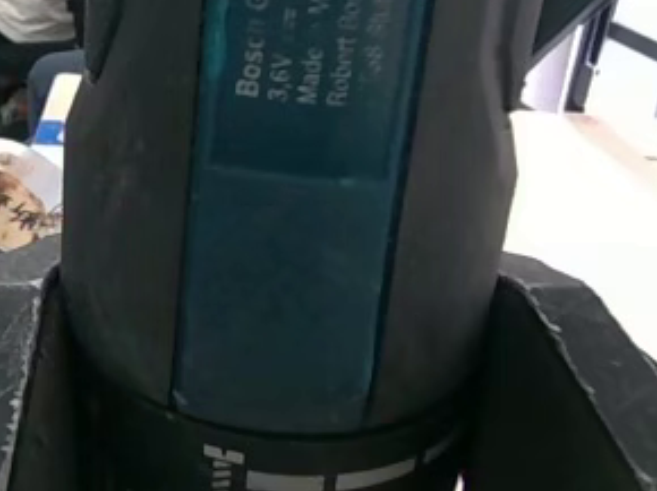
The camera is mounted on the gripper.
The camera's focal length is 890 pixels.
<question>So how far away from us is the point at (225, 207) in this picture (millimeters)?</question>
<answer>roughly 64 millimeters</answer>
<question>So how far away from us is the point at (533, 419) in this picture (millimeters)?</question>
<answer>roughly 75 millimeters</answer>
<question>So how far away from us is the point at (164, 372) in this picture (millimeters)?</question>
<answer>roughly 70 millimeters</answer>
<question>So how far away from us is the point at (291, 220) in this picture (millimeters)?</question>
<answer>roughly 65 millimeters</answer>
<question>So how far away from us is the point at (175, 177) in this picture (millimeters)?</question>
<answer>roughly 64 millimeters</answer>
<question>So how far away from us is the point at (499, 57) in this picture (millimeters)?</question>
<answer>roughly 65 millimeters</answer>
